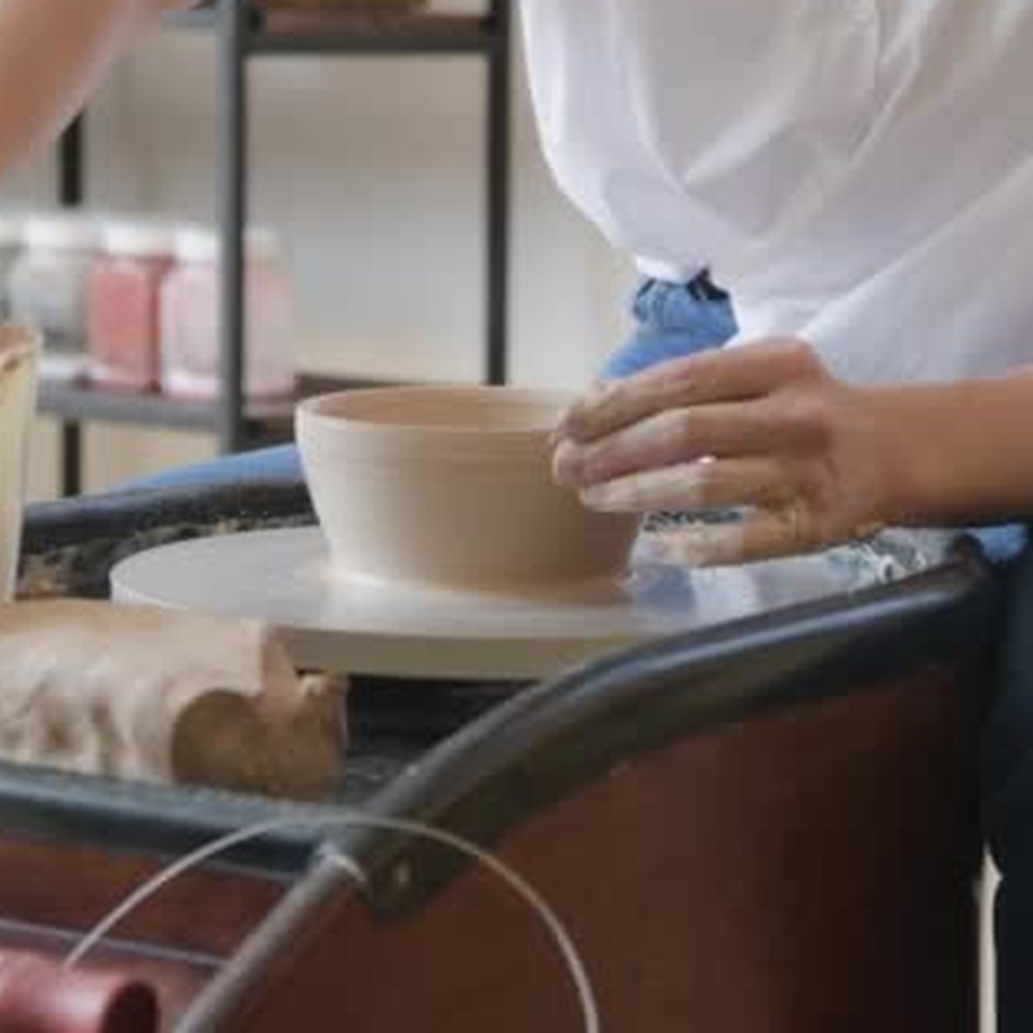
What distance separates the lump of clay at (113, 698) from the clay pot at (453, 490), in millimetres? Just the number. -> 237
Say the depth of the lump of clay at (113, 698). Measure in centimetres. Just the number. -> 128.4
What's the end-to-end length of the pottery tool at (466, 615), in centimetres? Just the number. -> 29.1
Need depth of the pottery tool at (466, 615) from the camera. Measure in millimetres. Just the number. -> 1452
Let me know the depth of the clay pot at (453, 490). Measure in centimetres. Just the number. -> 148.7
